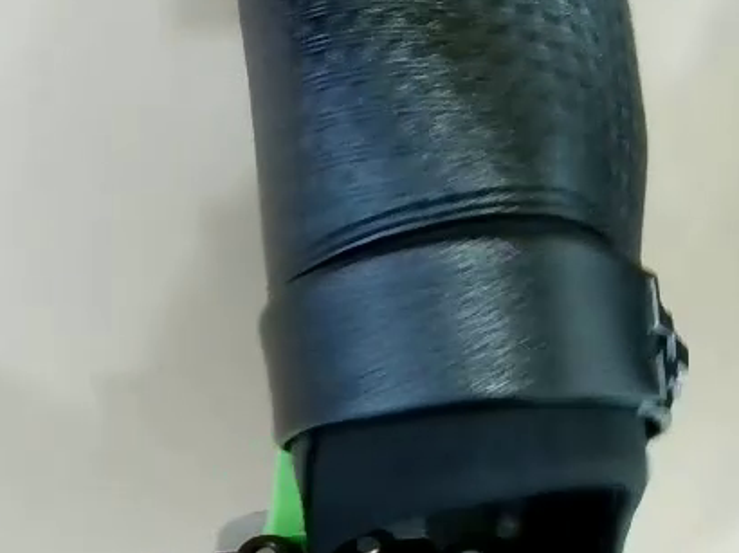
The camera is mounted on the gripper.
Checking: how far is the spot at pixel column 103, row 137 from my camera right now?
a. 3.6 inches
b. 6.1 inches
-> b
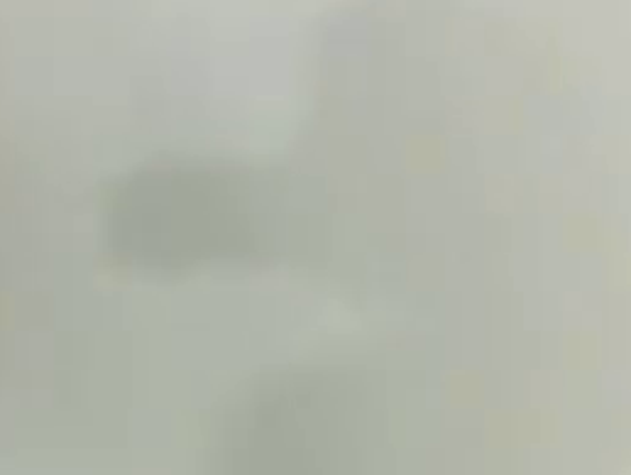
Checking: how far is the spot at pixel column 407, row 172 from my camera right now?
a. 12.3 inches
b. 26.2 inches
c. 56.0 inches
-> a
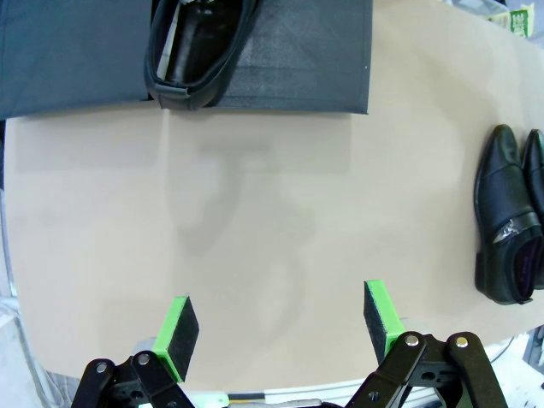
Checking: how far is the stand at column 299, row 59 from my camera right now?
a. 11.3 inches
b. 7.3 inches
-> a
